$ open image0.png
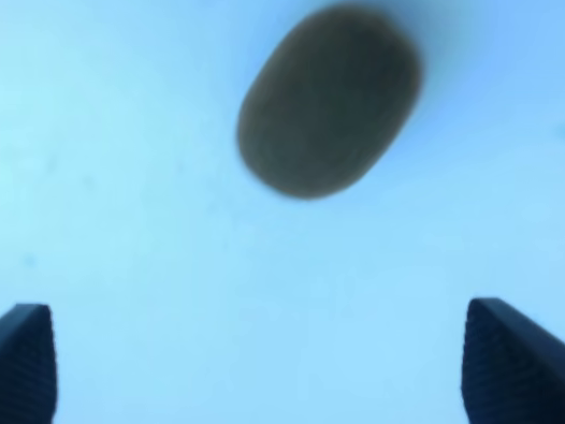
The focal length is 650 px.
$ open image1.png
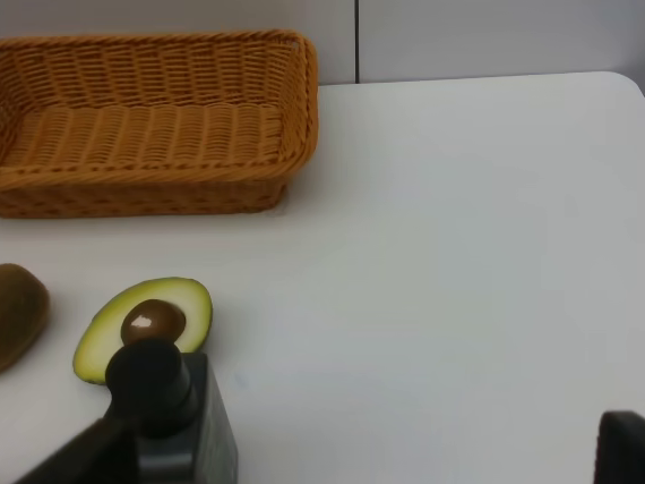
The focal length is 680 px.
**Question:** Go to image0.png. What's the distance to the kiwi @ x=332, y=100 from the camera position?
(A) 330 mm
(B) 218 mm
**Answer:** B

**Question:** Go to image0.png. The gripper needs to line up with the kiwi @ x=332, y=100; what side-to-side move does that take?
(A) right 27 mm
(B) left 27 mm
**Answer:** A

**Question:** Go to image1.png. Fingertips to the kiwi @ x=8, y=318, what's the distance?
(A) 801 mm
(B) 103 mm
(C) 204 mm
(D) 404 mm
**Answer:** D

